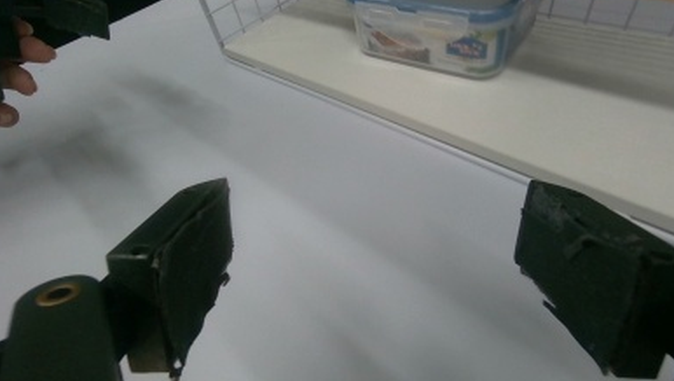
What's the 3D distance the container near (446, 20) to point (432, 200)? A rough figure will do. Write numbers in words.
eleven centimetres
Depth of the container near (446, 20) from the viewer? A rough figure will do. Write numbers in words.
twenty-three centimetres
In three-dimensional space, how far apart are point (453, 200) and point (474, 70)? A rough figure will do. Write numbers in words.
ten centimetres
